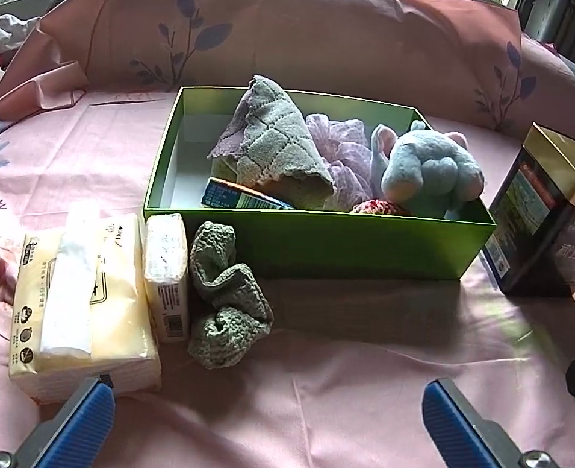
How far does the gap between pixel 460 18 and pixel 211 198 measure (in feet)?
2.059

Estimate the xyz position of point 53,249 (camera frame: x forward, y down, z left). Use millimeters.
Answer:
(211, 7, 155)

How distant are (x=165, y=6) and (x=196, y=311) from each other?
0.520m

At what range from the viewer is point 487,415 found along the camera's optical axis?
0.222m

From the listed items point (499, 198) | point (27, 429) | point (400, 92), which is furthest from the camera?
point (400, 92)

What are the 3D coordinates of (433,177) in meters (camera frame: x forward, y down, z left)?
(0.281, -0.048, -0.118)

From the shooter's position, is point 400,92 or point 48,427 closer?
point 48,427

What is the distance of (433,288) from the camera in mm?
309

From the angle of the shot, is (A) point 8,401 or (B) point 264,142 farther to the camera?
(B) point 264,142

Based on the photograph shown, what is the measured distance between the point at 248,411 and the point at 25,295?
15.9 centimetres

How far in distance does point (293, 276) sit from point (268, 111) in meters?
0.155

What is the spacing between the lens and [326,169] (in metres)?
0.288

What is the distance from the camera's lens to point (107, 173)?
35.6 cm

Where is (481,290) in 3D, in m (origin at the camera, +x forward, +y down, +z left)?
(0.316, 0.049, -0.186)

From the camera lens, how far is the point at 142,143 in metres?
0.405

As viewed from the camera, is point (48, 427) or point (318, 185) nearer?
point (48, 427)

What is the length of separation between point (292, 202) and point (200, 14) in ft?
1.379

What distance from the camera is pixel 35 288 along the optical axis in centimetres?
18.8

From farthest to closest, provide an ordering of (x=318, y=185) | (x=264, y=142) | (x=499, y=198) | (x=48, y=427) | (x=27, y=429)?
(x=499, y=198)
(x=264, y=142)
(x=318, y=185)
(x=27, y=429)
(x=48, y=427)

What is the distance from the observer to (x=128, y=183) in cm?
35.1

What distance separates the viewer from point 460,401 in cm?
8.8

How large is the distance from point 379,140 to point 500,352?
0.696ft

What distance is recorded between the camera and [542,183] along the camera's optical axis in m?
0.272
